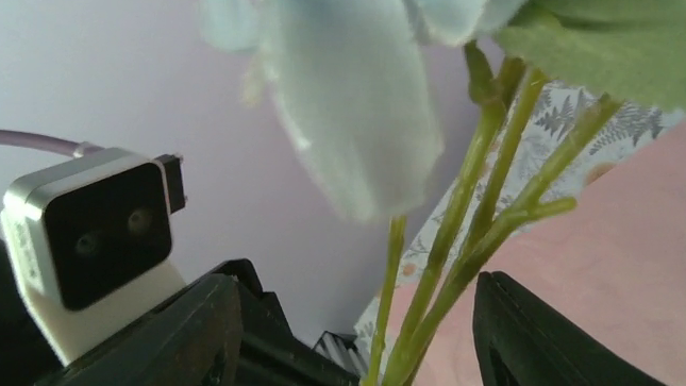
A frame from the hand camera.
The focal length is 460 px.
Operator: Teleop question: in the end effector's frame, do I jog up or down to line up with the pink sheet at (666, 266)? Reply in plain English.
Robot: Move down.
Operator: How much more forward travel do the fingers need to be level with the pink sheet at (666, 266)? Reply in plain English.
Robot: Around 23 cm forward.
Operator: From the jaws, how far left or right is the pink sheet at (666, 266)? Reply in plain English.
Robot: Estimate: 25 cm right.
